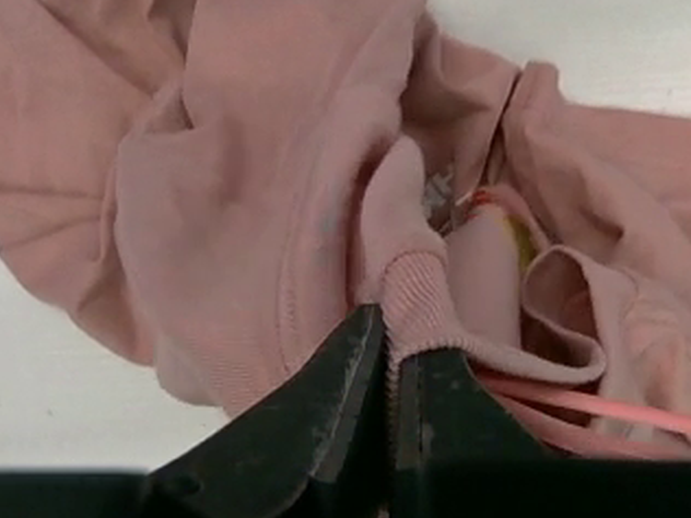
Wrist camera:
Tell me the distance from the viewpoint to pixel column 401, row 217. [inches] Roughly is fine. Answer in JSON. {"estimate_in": 7}
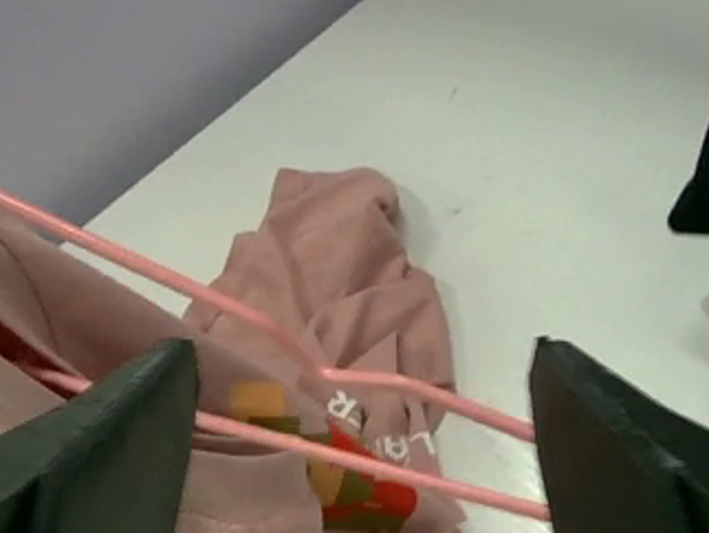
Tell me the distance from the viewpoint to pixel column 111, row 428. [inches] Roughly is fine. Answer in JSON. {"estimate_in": 4}
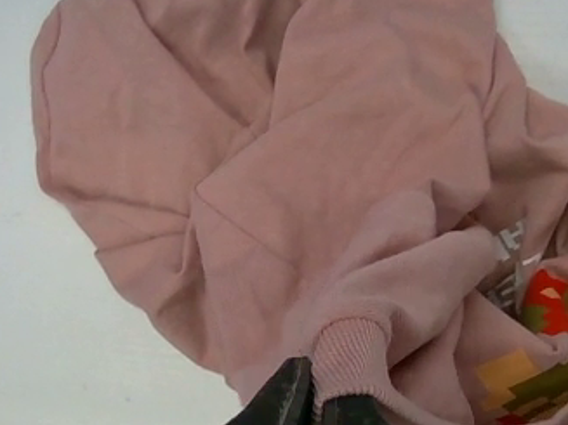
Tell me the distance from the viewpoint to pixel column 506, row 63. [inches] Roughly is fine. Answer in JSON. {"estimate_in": 12}
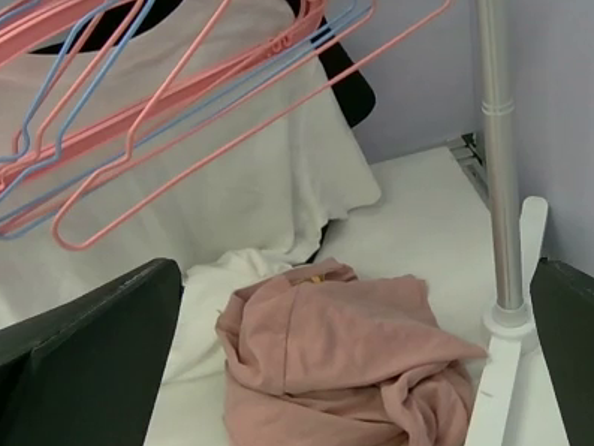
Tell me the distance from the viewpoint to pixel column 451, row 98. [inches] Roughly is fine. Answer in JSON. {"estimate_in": 32}
